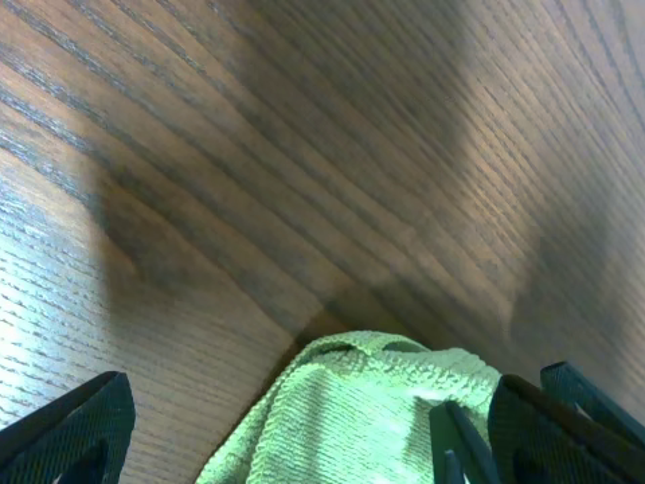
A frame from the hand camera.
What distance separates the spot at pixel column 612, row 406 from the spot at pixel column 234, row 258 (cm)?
Around 15.3 centimetres.
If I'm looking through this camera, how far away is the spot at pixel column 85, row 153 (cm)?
Around 12.9 centimetres.
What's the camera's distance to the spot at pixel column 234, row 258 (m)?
Around 0.156 metres.
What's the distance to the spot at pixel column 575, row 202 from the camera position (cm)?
Around 23.7 centimetres.
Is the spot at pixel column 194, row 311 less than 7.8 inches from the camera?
Yes.
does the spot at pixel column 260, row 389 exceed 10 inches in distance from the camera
No.
